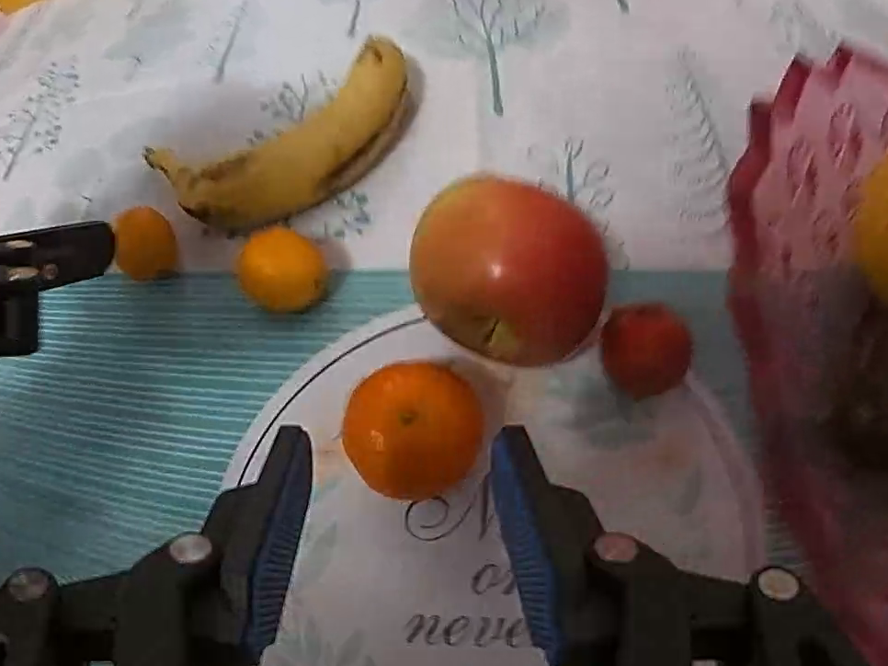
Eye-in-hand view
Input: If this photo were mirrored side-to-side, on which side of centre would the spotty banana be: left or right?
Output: right
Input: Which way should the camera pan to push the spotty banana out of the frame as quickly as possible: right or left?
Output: right
